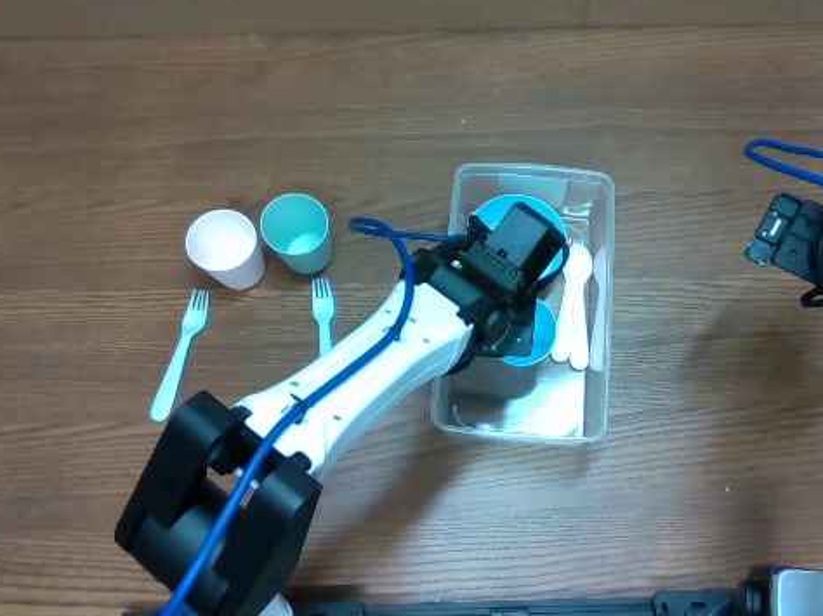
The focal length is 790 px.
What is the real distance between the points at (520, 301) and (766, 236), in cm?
23.5
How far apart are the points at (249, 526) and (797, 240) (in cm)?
52.7
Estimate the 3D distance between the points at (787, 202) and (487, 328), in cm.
33.2
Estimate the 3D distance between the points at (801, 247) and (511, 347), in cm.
27.8
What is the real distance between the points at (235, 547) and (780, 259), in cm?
51.9
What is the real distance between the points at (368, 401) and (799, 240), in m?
0.433
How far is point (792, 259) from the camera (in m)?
0.708
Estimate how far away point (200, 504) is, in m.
0.467
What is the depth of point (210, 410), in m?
0.443
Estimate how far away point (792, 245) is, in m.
0.709
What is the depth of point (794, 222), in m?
0.709
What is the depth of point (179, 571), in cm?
45.1
